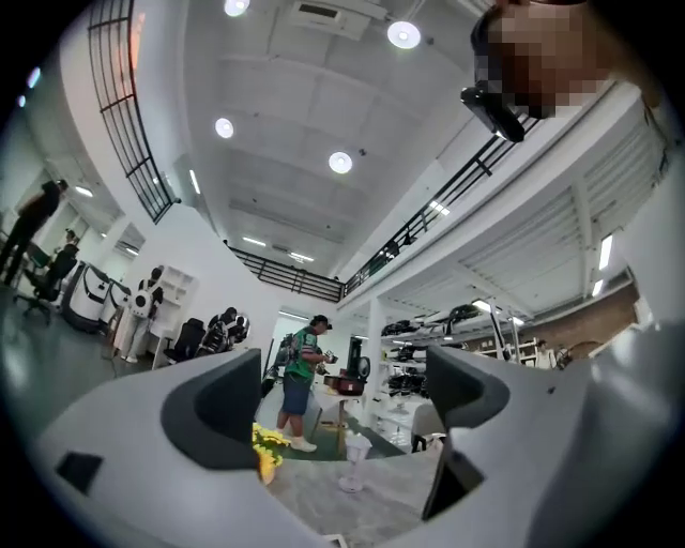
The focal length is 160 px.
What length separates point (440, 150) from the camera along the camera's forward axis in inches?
104.05

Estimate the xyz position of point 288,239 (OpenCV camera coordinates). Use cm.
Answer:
(-274.6, -154.5, 719.9)

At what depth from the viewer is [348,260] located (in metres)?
6.581

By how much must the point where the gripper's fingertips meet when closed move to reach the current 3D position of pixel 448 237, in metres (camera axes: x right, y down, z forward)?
(1.257, -0.493, 1.688)

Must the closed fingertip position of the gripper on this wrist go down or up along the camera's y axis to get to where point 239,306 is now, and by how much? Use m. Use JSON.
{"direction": "down", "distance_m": 0.657}

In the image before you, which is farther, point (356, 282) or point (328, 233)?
point (328, 233)

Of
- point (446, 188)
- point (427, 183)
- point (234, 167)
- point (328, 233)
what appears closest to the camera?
point (446, 188)

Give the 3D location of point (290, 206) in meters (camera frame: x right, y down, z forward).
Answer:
(-2.138, -2.501, 5.650)

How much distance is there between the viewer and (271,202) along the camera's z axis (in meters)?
5.540

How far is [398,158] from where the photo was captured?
149.20 inches

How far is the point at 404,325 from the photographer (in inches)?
90.96

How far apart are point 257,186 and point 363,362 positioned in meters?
6.223

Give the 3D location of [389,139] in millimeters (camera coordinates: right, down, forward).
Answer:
(1069, -3413, 3394)

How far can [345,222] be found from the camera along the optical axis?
19.991 ft

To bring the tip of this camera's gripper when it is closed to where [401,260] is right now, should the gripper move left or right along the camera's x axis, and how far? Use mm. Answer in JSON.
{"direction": "right", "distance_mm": 875}

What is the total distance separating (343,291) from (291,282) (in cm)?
185.9

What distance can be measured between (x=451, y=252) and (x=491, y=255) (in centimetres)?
96.3

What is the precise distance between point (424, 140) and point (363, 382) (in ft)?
15.919

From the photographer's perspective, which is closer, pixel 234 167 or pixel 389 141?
pixel 389 141

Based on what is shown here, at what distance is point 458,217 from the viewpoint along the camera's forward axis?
5.300ft

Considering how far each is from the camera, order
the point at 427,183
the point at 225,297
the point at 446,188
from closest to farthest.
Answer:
the point at 446,188, the point at 225,297, the point at 427,183

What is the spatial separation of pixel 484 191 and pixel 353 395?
8.863 ft

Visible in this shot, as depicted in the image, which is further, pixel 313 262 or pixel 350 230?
pixel 313 262

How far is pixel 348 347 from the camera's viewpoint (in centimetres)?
609.2

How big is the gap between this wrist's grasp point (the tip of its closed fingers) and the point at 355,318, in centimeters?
582.0

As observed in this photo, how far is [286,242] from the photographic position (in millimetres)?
7408

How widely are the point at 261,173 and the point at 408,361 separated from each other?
20.897ft
